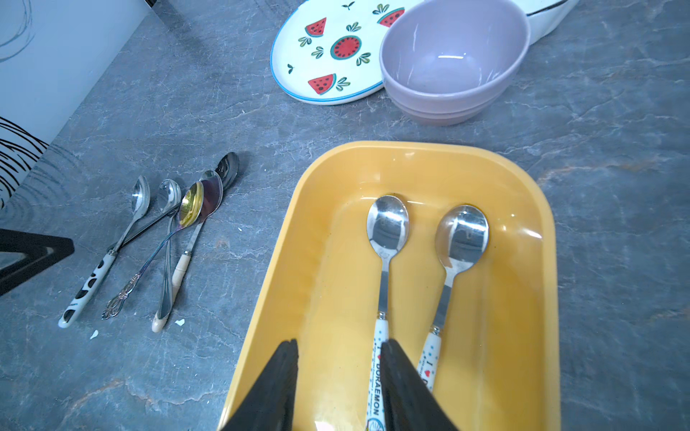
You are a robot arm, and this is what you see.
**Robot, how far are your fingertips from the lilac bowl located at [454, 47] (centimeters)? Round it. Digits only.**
27

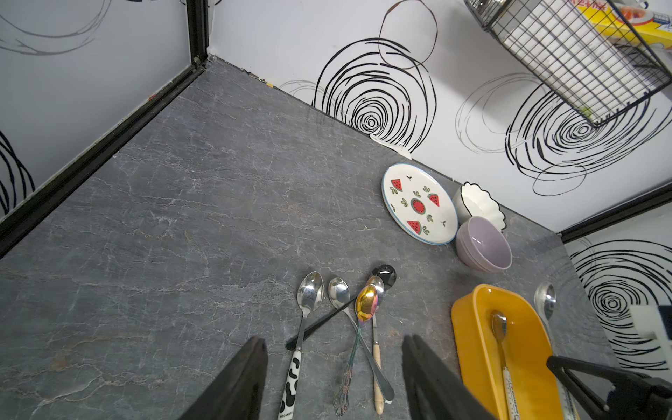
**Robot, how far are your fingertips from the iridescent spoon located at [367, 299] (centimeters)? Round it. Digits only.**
29

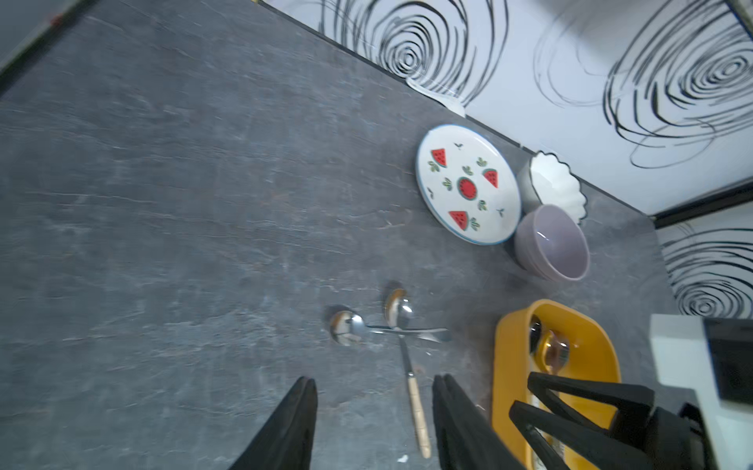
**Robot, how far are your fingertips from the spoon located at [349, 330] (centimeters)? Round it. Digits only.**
21

